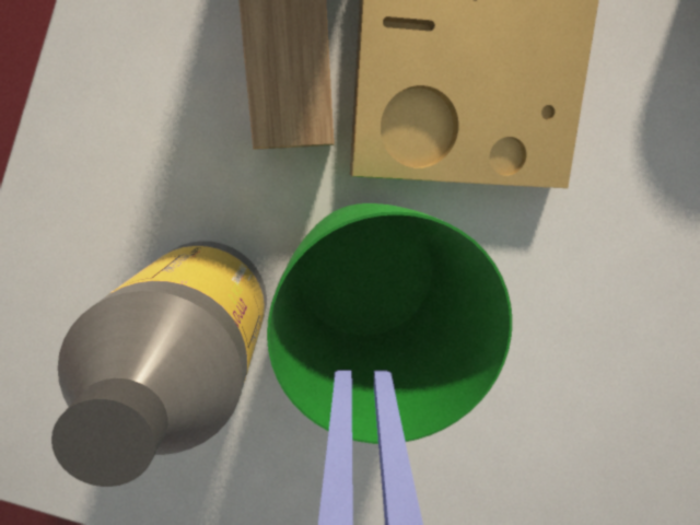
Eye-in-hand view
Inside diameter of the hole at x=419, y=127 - 4 cm
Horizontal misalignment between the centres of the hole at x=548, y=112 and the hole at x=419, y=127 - 7 cm
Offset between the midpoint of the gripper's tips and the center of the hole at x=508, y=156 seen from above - 11 cm
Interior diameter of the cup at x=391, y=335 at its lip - 9 cm
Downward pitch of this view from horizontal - 76°
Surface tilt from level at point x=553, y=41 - 0°
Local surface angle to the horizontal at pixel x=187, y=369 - 52°
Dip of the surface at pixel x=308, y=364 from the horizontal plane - 86°
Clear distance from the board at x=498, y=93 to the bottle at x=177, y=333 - 8 cm
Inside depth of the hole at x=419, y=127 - 1 cm
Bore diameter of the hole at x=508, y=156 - 2 cm
